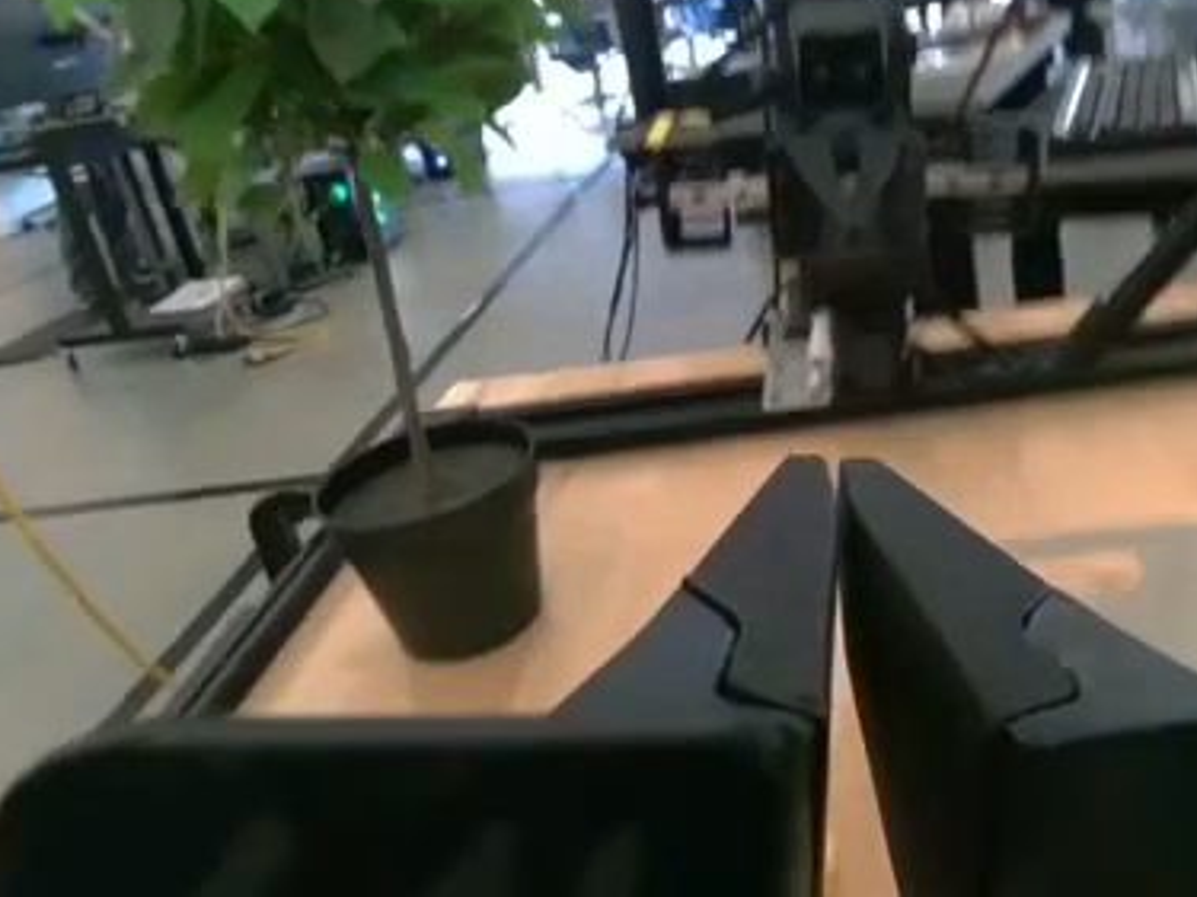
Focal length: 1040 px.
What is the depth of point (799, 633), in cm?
6.8
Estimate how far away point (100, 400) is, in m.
3.879
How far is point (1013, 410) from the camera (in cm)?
72.3
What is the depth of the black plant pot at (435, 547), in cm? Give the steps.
True size ≈ 9.4 cm
Edges: (366, 581), (534, 497)
Apparent size = sqrt((534 - 366)^2 + (581 - 497)^2) = 188 px
Depth = focal length * true size / apparent size = 1040 * 9.4 / 188 = 52.0 cm
